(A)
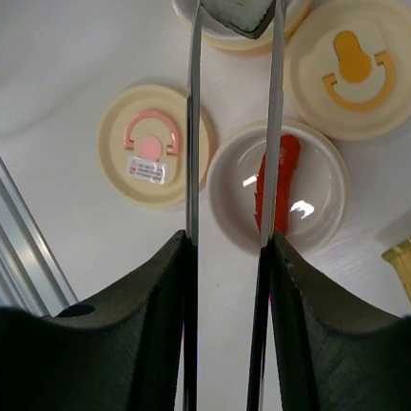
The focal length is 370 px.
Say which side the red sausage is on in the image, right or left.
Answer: Right
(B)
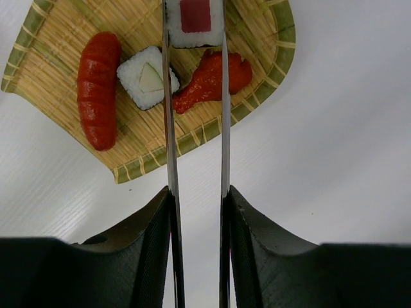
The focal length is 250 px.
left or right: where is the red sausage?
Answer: Left
